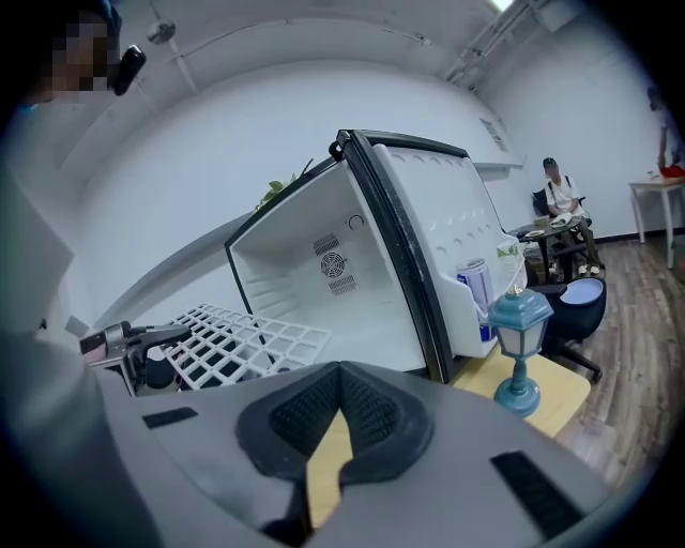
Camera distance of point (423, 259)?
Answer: 203 mm
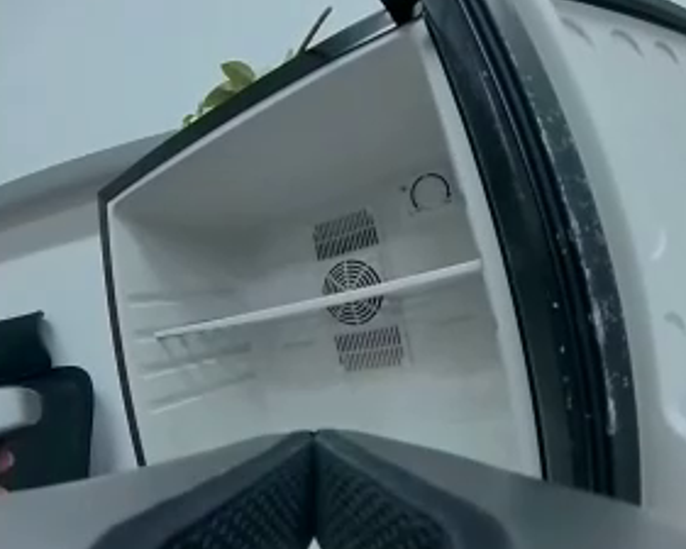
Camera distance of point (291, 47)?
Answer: 770 mm
